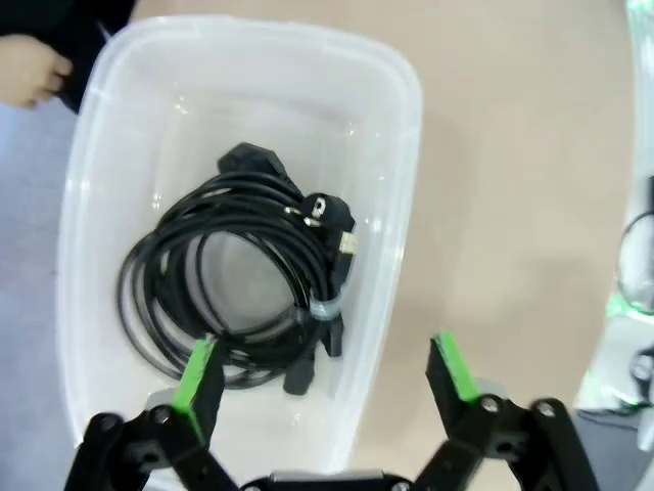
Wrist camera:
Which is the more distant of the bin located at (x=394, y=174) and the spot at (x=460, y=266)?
The spot at (x=460, y=266)
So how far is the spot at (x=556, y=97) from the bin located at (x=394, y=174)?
26.9 cm
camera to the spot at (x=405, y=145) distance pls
20.9 cm
